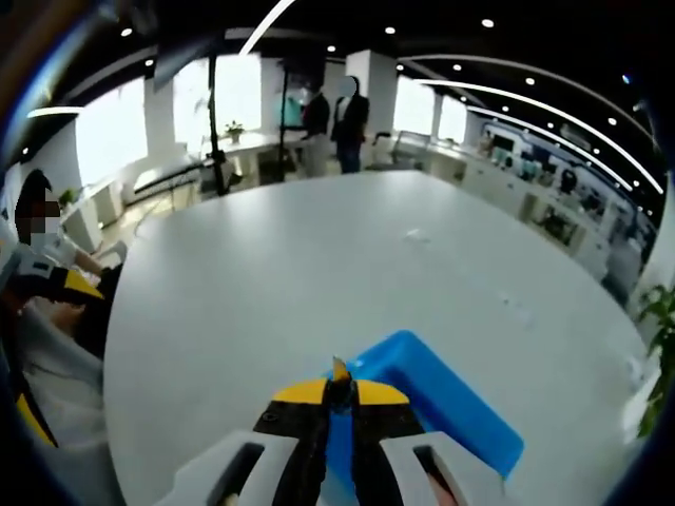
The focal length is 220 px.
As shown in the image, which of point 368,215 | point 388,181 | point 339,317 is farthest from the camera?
point 388,181

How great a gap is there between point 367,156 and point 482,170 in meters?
1.565

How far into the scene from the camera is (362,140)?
206.2 centimetres

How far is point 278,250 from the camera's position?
14.58 inches

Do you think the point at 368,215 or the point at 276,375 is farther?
the point at 368,215

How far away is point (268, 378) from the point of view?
0.642 feet

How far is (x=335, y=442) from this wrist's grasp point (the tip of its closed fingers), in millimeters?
92

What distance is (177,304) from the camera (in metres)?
0.256

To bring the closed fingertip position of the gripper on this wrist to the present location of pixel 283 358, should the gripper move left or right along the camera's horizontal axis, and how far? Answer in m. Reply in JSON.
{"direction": "left", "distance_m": 0.064}

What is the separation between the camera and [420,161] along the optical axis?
201.0 centimetres

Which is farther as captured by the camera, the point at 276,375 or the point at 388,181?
the point at 388,181

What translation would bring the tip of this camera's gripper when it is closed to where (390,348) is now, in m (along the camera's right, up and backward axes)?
(0.041, -0.010, -0.061)

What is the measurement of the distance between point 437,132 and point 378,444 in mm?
5678

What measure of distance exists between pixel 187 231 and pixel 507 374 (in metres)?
0.637

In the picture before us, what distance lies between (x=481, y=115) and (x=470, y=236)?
20.287 feet

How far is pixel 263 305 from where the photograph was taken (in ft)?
0.895

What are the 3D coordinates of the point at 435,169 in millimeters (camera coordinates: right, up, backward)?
(1377, 1442, -2798)

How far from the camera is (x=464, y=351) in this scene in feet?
0.748

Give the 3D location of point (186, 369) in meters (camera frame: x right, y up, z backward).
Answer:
(-0.170, -0.112, -0.185)

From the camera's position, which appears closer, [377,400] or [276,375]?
[377,400]

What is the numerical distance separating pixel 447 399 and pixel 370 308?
0.151 meters

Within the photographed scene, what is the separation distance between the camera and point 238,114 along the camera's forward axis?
9.233 feet

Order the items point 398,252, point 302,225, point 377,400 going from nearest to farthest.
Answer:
point 377,400, point 398,252, point 302,225

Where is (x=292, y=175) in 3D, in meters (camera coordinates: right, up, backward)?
(-0.465, 0.913, -2.021)

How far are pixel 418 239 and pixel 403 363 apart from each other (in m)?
0.291

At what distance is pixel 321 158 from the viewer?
6.864ft

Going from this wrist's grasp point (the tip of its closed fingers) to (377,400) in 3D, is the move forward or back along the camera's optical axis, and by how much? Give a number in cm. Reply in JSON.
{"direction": "back", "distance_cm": 4.5}
